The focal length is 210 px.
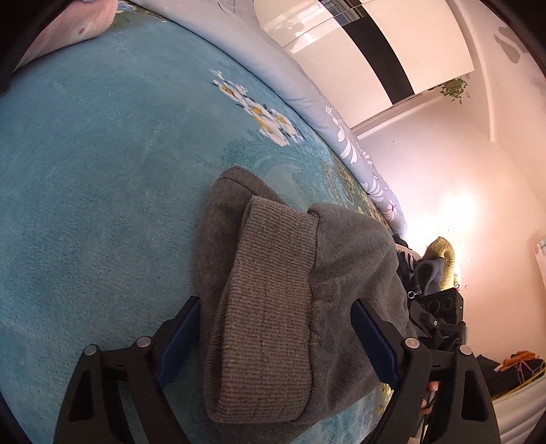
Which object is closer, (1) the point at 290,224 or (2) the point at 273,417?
(2) the point at 273,417

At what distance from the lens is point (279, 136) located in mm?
325

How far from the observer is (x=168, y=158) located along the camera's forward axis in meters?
0.137

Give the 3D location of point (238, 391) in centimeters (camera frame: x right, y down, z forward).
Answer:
(-1.7, 6.8, 7.6)

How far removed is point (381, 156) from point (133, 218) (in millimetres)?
3387

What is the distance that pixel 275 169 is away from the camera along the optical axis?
0.263 metres

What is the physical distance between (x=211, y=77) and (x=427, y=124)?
3.553 m

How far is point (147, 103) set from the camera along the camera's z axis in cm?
13.3

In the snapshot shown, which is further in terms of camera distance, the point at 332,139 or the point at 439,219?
the point at 439,219

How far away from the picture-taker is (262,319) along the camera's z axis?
9.8 cm

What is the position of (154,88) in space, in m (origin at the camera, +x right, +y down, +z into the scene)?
(-0.125, -0.155, 0.144)

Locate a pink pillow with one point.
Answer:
[68, 31]

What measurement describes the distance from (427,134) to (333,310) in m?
3.475

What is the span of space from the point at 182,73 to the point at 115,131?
166 mm

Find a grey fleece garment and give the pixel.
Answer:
(347, 273)

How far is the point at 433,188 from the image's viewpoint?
2.009 metres

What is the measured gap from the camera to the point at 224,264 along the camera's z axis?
4.99 inches

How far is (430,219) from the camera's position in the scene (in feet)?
6.359

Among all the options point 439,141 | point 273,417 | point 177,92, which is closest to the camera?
point 273,417

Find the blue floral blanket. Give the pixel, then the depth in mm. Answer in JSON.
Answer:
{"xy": [102, 171], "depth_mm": 90}
